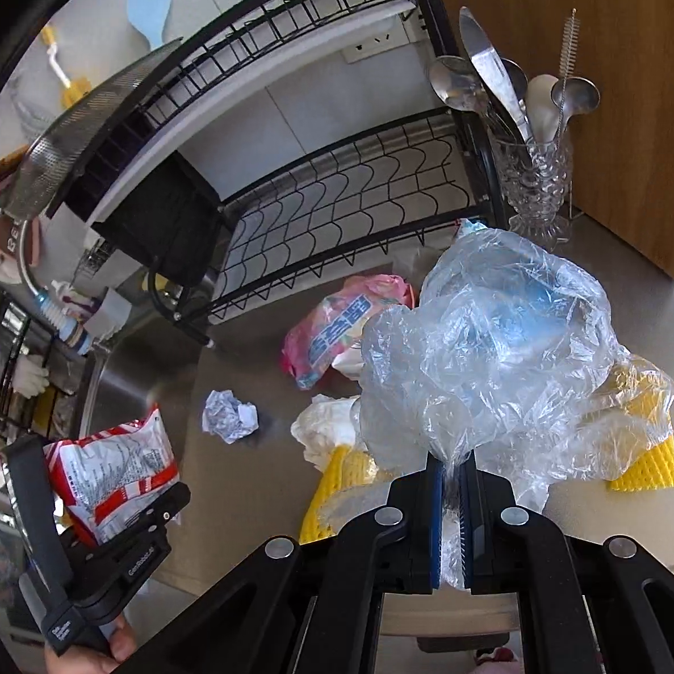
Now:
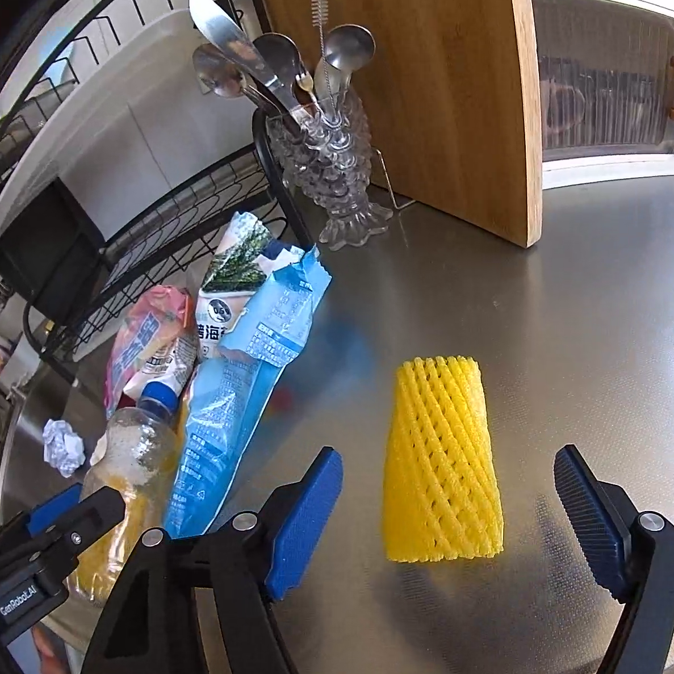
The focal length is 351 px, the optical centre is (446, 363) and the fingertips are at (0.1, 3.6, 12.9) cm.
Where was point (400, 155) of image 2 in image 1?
[579, 175]
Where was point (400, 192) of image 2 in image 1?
[574, 204]
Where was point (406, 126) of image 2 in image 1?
[593, 156]
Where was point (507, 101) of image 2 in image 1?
out of view
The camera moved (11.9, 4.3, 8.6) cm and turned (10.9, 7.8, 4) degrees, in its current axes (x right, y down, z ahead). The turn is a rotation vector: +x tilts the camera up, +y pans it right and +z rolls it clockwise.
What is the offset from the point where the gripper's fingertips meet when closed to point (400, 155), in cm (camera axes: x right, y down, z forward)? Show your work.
Match in image 1: (579, 175)
Lens distortion: too large to triangulate
Depth: about 25.6 cm
Right of the camera: about -3.9 cm
Down from the camera: about -17.6 cm
From the fingertips = (right, down, depth) - fingertips = (-3.9, -17.6, 25.6) - (0.1, 3.6, 12.9) = (-4.0, -21.2, 12.7) cm
Would the fingertips close on that exact spot? no
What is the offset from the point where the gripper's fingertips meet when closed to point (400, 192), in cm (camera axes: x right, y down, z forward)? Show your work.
Match in image 1: (574, 204)
Lens distortion: too large to triangulate
Depth: about 29.8 cm
Right of the camera: about -4.3 cm
Down from the camera: about -16.0 cm
From the fingertips = (right, down, depth) - fingertips = (-4.3, -16.0, 29.8) - (0.1, 3.6, 12.9) = (-4.4, -19.6, 16.9) cm
Would the fingertips close on that exact spot? no
